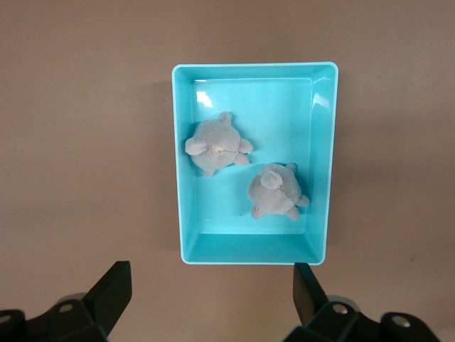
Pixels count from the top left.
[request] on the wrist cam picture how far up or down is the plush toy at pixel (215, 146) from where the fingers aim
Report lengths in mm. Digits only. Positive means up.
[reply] +82
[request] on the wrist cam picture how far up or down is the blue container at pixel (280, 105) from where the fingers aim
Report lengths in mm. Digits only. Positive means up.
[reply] +158
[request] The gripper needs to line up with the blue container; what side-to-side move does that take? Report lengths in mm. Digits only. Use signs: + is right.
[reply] +103
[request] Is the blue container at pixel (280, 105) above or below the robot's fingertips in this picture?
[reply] above
